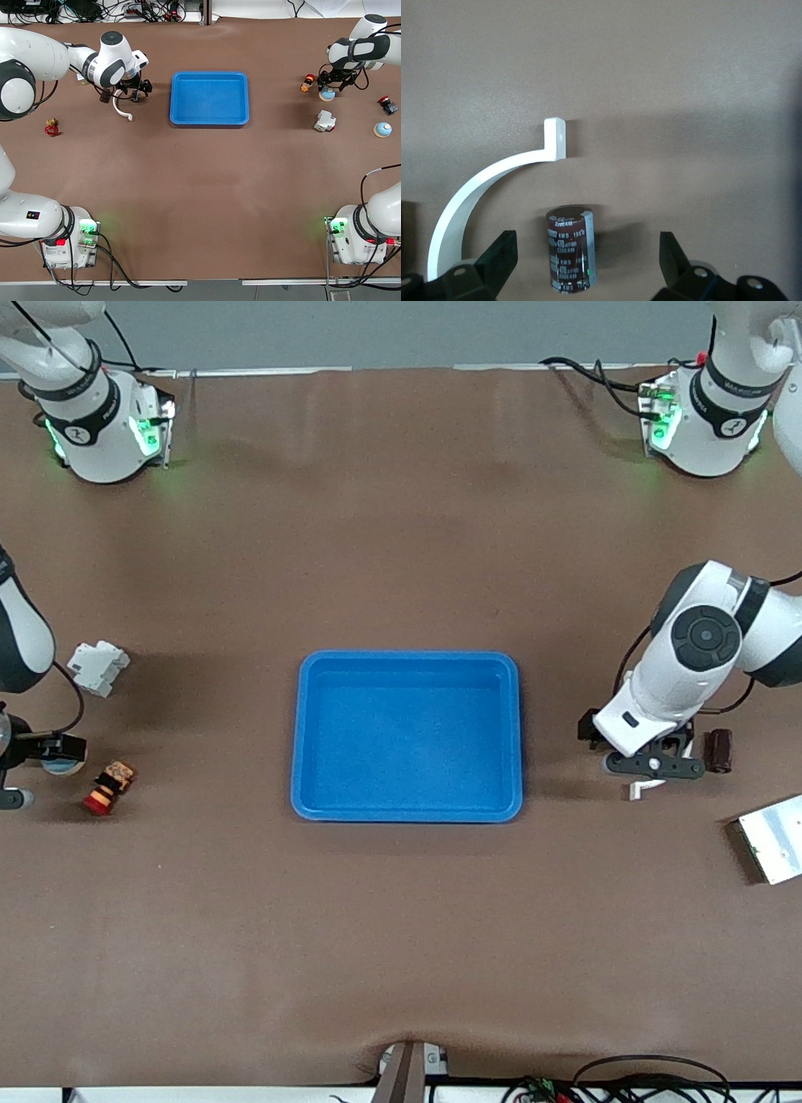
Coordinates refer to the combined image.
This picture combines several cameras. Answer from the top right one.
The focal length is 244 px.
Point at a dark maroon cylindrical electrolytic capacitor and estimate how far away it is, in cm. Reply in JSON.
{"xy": [571, 247], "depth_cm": 14.0}
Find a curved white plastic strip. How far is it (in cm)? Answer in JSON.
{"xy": [482, 183], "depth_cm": 14.2}
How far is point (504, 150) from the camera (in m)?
0.164
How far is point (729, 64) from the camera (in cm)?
15.4
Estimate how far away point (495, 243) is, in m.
0.134
